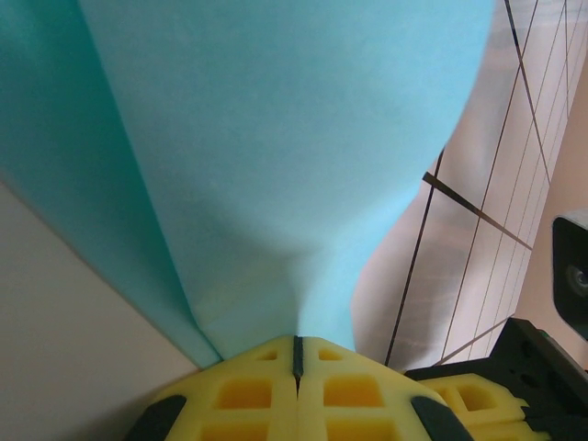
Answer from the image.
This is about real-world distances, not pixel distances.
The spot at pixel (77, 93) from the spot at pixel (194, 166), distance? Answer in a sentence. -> They're about 2.1 centimeters apart.
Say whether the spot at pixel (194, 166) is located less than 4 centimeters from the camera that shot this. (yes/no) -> no
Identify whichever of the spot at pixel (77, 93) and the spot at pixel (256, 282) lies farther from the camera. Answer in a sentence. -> I'd go with the spot at pixel (256, 282).
